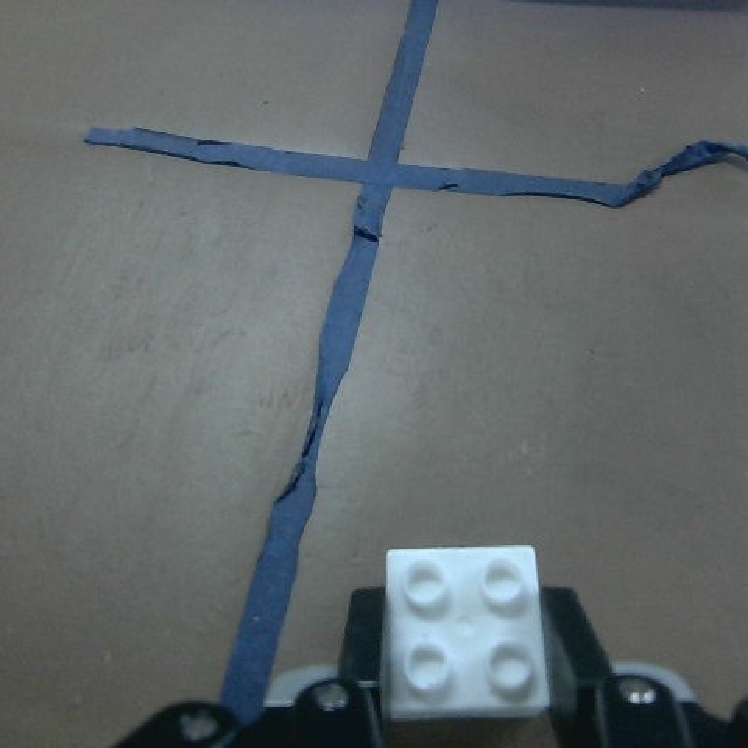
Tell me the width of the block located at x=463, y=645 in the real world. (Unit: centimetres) 3.0 centimetres
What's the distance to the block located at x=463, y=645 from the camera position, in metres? 0.143 metres
